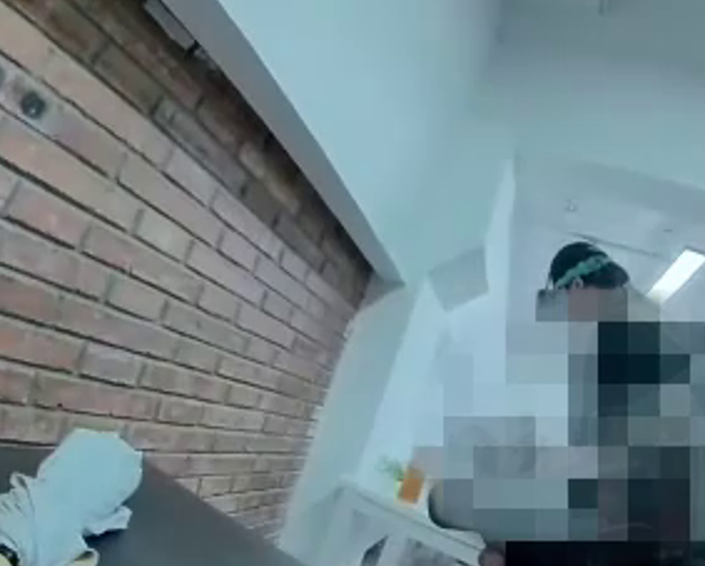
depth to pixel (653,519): 116 mm
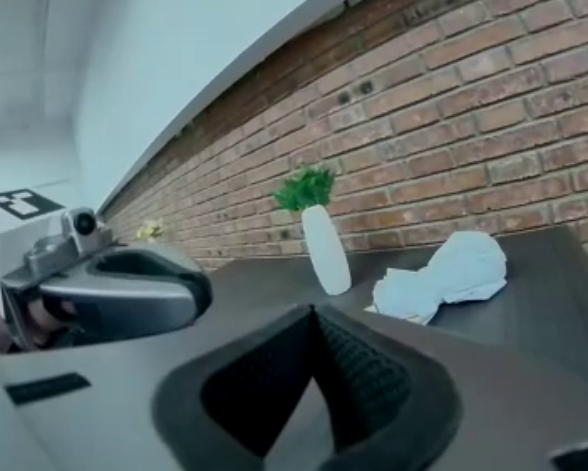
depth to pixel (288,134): 776 mm
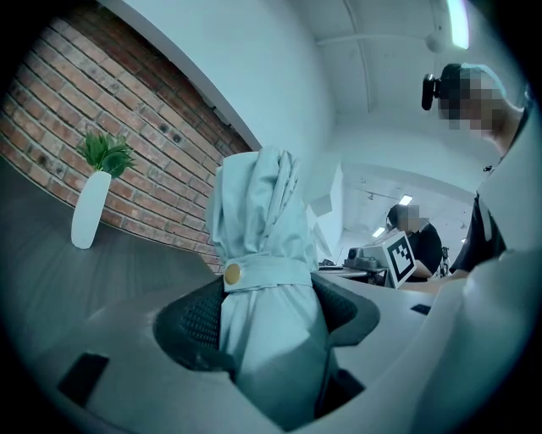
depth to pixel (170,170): 455 mm
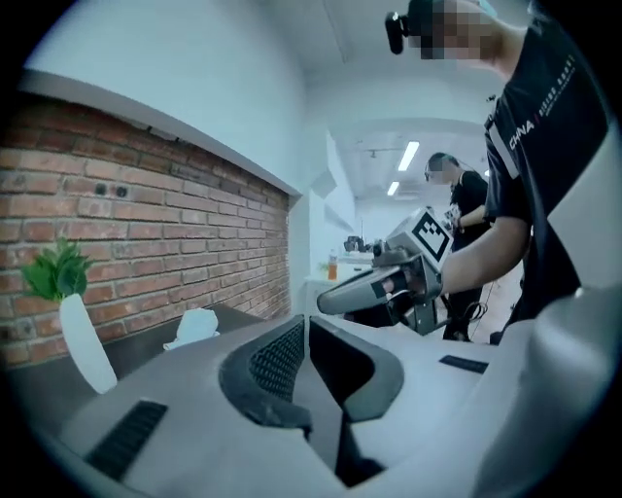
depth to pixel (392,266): 167 mm
